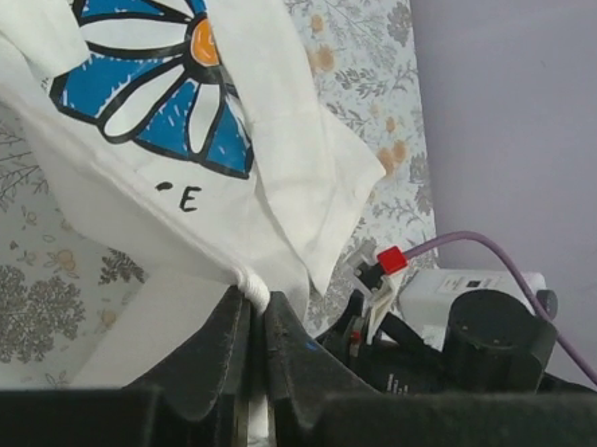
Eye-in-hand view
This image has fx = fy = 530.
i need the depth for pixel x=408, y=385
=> Roughly 0.412 m from the viewpoint.
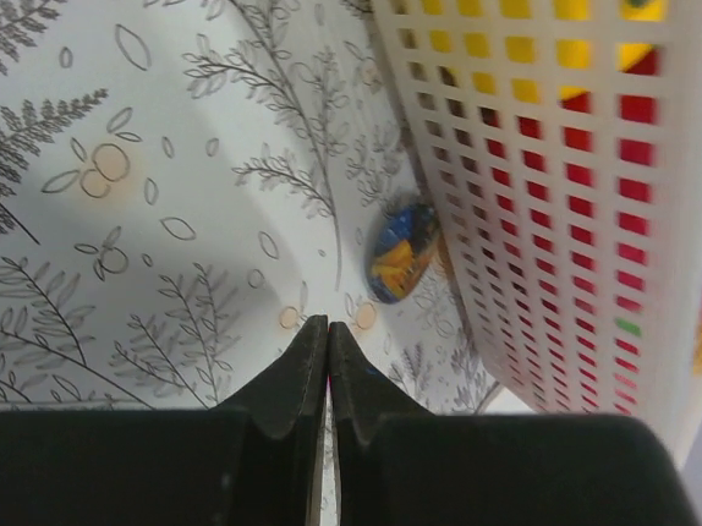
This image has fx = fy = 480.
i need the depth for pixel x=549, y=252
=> Roughly 0.154 m from the viewpoint.
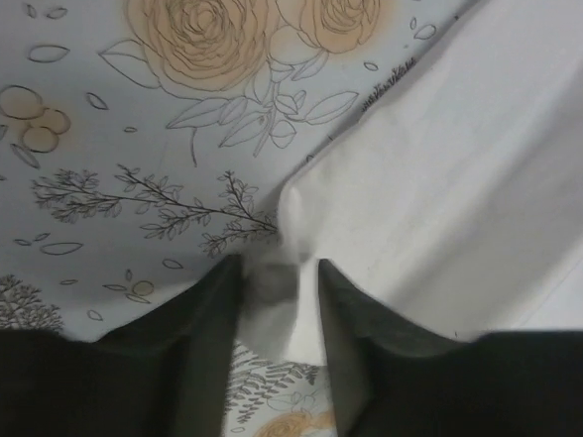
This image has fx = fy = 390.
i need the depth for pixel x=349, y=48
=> Roughly 0.122 m from the viewpoint.
